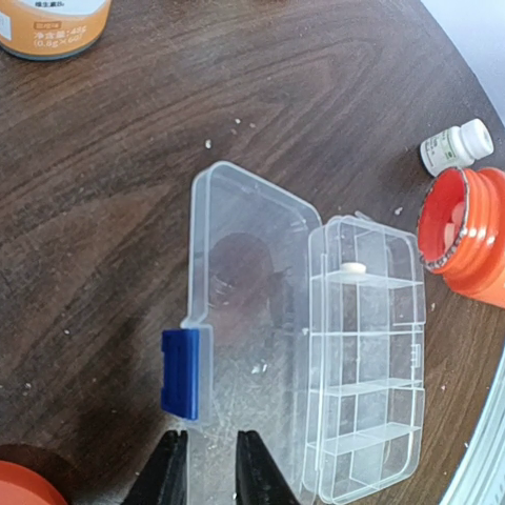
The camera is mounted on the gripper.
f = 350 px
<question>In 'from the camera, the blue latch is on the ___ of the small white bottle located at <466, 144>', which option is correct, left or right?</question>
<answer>Left.</answer>
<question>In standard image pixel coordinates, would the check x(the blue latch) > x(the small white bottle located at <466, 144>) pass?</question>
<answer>No.</answer>
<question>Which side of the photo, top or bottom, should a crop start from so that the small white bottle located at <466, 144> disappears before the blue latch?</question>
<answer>Top.</answer>
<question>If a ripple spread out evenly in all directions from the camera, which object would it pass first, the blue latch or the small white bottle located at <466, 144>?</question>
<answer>The blue latch.</answer>
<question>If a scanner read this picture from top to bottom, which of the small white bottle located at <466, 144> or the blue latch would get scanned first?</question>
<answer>The small white bottle.</answer>
